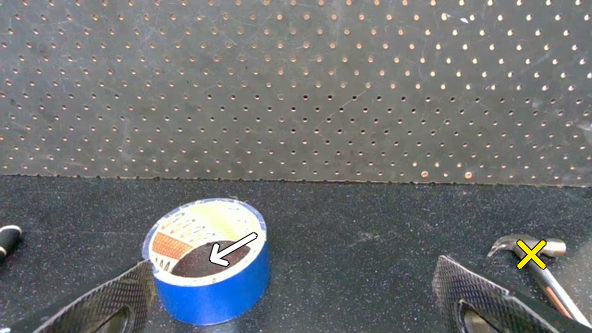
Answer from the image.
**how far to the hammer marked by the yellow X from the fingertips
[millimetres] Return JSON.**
{"result_mm": 257}

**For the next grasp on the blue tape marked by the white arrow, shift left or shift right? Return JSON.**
{"result": "left"}

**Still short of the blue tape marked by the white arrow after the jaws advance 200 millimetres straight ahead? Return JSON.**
{"result": false}

